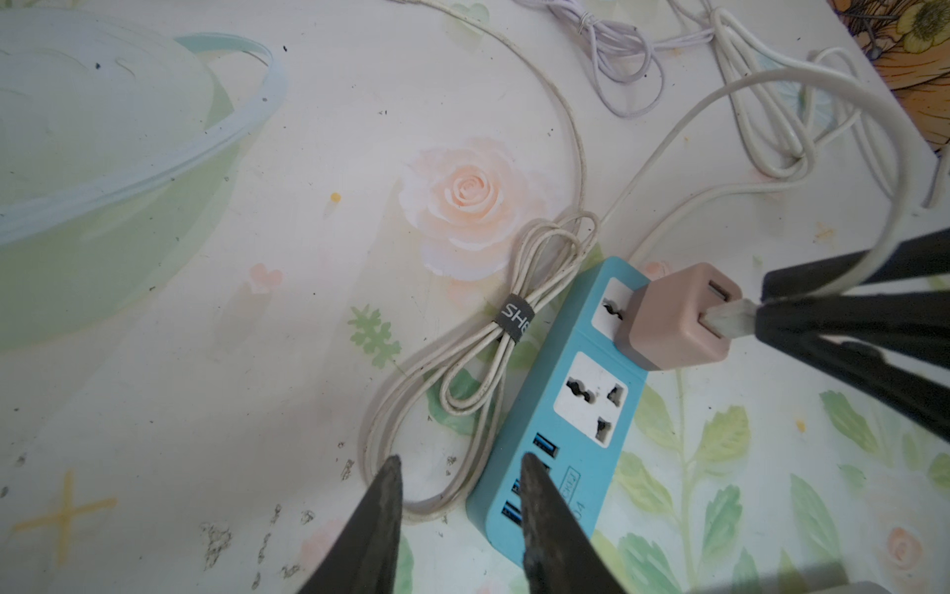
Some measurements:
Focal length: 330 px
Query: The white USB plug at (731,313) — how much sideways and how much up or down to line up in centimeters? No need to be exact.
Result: 11 cm right; 2 cm up
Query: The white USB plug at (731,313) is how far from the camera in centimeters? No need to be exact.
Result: 14 cm
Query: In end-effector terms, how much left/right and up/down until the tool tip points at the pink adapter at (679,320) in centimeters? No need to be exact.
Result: 10 cm right; 1 cm up
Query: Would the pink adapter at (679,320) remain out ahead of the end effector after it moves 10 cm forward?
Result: no
